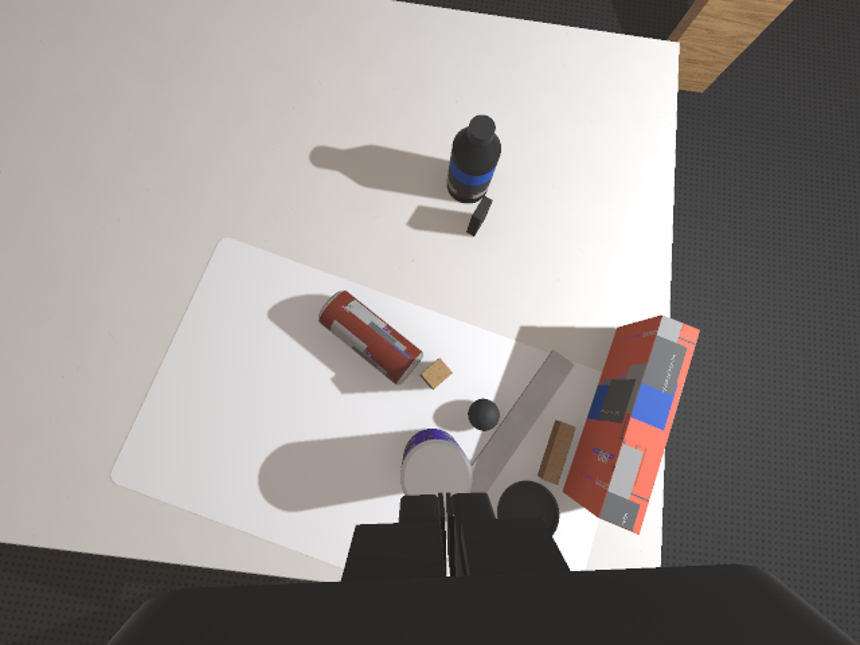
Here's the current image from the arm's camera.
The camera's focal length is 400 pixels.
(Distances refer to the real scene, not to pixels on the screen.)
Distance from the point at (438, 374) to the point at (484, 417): 8.4 cm
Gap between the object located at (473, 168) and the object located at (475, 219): 1.7 cm
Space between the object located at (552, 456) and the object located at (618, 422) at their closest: 1.7 cm
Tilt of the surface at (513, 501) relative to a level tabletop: 0°
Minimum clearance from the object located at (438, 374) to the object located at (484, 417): 4.7 cm
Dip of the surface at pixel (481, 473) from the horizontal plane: 0°
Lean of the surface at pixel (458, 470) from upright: 90°
